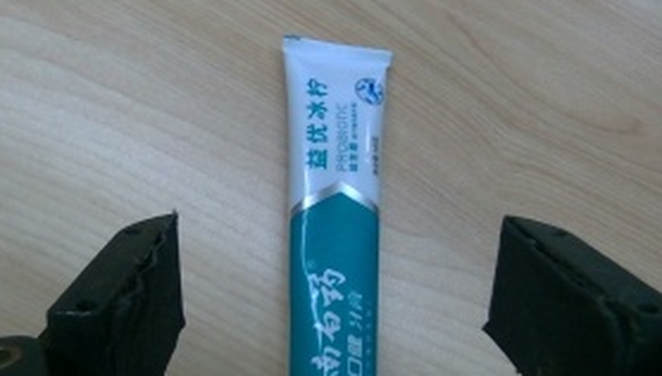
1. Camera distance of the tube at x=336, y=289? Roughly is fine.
18 centimetres
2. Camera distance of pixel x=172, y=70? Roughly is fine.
21 centimetres
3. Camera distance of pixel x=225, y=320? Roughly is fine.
19 centimetres
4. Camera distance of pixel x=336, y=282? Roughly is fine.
18 centimetres
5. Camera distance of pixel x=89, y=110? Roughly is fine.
20 centimetres
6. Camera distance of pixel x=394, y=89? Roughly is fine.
23 centimetres
